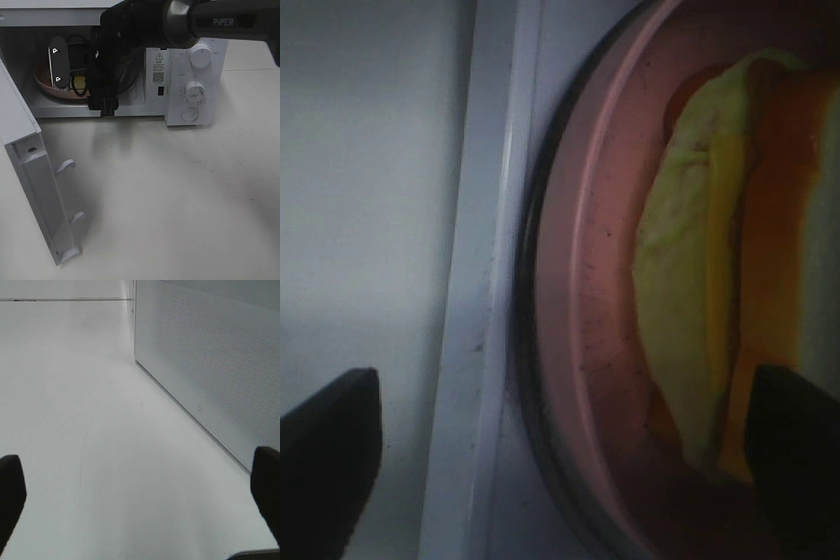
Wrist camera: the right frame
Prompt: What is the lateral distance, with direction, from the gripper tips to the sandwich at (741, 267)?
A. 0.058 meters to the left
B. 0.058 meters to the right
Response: B.

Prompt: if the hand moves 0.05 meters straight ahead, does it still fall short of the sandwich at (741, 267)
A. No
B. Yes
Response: B.

